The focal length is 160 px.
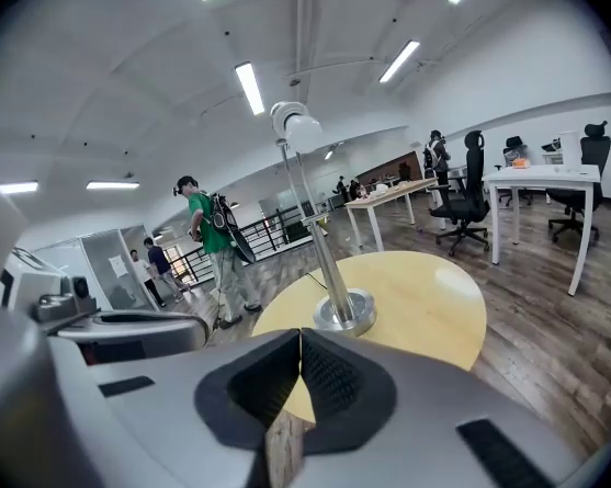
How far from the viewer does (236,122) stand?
341.5cm

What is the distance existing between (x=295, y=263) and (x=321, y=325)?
110.29 inches

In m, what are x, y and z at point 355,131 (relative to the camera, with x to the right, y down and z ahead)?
(1.319, -2.924, 3.756)

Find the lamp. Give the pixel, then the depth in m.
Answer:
[318, 247], 0.339 m

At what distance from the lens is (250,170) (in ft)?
12.508

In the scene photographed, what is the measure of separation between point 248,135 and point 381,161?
4.245m

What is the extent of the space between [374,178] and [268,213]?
12.351ft

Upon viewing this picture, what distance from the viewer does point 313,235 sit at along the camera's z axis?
337mm

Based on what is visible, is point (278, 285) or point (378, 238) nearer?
point (378, 238)

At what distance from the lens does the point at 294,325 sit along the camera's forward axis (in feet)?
1.350

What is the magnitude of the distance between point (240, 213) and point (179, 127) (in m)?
2.968

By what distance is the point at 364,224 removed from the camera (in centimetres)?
382.9

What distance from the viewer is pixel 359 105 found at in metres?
3.584

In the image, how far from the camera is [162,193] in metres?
3.692

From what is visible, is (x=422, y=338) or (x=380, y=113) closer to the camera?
(x=422, y=338)

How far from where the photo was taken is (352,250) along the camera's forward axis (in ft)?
8.750

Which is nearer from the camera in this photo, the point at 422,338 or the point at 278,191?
the point at 422,338

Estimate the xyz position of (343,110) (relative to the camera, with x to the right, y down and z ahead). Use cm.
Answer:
(102.0, -347.8, 361.0)
